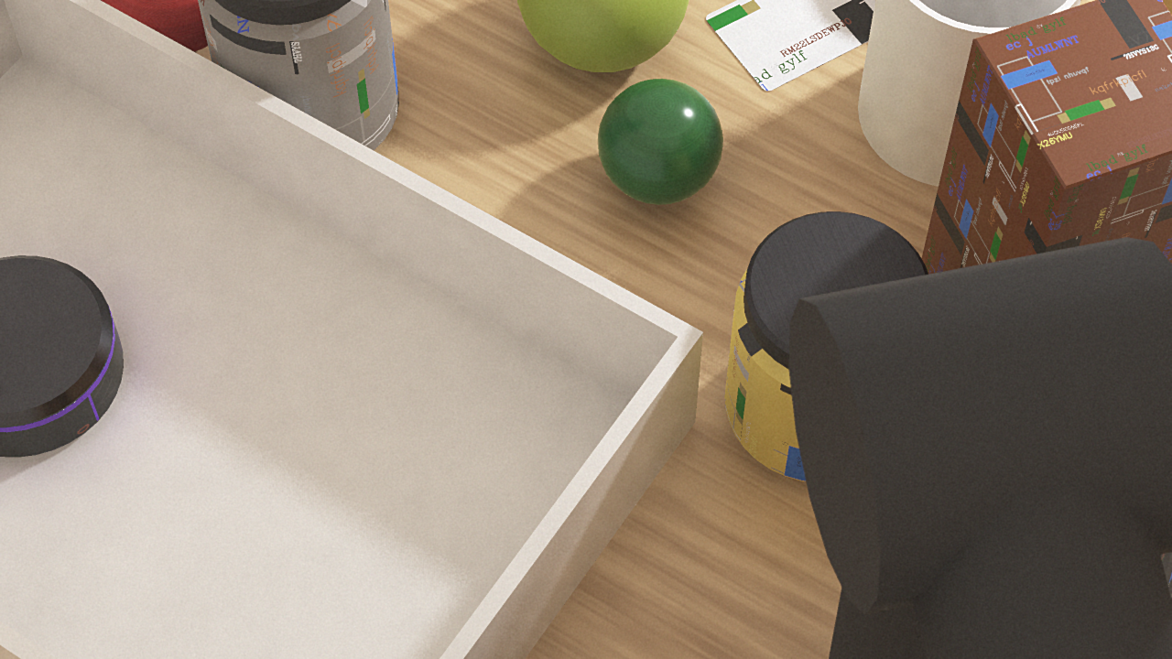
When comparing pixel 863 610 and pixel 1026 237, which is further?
pixel 1026 237

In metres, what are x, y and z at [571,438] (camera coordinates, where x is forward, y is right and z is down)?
(0.972, -0.006, 0.047)

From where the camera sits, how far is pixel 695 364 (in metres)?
0.931

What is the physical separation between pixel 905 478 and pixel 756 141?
64.7 cm

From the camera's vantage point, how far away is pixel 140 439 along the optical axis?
97.2cm

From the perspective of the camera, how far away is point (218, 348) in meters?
0.995

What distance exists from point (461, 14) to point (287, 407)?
0.231 metres

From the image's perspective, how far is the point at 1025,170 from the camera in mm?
841

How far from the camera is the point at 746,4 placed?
1.100 meters

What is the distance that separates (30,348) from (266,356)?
0.102 metres

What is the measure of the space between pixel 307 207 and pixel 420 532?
0.169 m

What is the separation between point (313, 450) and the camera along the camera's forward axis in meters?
0.969

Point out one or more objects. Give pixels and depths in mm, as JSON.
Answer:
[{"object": "ball", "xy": [660, 141], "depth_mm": 994}]

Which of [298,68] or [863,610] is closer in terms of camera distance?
[863,610]

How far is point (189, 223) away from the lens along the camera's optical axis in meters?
1.030

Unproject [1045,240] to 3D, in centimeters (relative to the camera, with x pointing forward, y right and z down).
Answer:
(84.5, 17.1, -3.3)

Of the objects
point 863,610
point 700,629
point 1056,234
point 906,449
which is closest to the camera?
point 906,449

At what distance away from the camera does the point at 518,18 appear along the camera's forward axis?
1.096 meters
